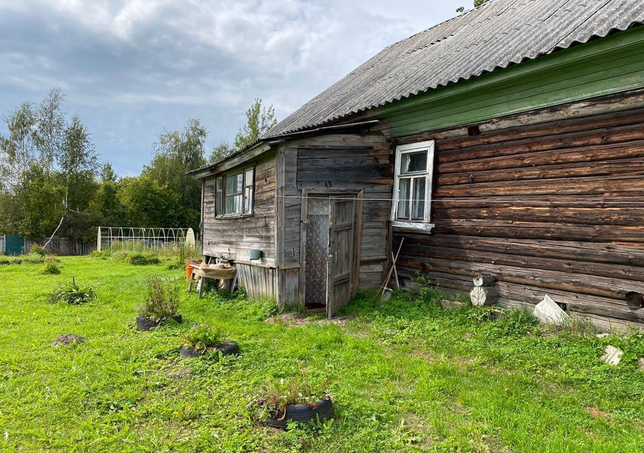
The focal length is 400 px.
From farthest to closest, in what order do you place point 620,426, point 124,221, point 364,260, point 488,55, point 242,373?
point 124,221 > point 364,260 > point 488,55 > point 242,373 > point 620,426

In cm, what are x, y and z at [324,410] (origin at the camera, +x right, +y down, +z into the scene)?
(2, 160, 344)

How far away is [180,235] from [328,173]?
71.7 feet

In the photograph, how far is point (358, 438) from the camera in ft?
10.5

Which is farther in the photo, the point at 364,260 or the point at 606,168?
the point at 364,260

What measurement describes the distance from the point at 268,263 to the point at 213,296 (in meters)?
1.99

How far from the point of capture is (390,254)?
26.6 feet

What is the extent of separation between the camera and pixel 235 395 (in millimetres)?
3963

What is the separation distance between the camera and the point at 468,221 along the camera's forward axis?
6.81m

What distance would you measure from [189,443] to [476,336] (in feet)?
12.9

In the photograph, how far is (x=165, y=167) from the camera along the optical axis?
109 feet

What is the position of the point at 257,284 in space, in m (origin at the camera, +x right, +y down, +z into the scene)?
(-1.37, 1.23, 8.40)

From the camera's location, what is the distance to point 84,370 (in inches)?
185

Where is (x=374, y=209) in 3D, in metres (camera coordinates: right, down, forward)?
(1.07, -0.35, 8.08)

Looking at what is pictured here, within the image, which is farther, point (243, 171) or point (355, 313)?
point (243, 171)

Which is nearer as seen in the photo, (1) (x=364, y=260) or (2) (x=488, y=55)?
(2) (x=488, y=55)

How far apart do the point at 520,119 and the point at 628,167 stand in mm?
1605

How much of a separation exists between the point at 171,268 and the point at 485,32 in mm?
13421

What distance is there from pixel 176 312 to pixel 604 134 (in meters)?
7.17

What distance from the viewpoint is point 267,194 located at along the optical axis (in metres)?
8.14

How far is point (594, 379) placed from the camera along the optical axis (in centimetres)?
403

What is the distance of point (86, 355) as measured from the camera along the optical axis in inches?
203

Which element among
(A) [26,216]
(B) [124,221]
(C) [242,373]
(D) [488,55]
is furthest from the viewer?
(B) [124,221]
